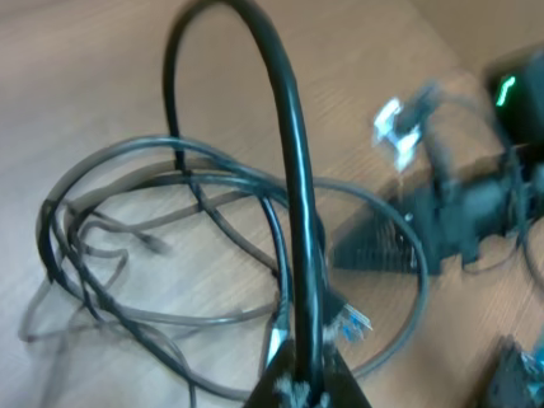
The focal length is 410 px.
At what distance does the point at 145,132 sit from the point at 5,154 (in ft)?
0.488

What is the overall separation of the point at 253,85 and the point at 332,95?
0.137m

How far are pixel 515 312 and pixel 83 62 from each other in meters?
0.737

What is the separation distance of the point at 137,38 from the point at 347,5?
418mm

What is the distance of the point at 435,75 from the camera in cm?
80.8

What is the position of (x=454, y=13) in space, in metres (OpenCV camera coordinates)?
(0.372, -0.389, 0.812)

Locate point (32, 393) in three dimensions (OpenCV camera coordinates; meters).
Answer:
(-0.219, 0.175, 0.397)

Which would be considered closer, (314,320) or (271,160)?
(314,320)

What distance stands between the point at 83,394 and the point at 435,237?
0.359m

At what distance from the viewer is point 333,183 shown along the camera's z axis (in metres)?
0.607

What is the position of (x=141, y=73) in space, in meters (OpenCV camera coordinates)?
(-0.172, -0.175, 0.577)

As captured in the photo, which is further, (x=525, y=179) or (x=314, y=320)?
(x=525, y=179)

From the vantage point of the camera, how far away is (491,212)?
292 mm

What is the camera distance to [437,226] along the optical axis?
286 mm

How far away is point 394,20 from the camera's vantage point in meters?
0.835

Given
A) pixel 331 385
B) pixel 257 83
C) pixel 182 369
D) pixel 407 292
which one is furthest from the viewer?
pixel 257 83

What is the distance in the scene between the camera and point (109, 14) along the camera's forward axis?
0.597 m

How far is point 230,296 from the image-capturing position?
494 mm

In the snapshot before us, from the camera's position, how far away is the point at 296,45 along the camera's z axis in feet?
2.310

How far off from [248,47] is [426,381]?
0.560m

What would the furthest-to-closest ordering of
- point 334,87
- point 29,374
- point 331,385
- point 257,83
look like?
point 334,87 → point 257,83 → point 29,374 → point 331,385

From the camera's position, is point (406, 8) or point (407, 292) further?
point (406, 8)

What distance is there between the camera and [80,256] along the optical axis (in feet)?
1.505
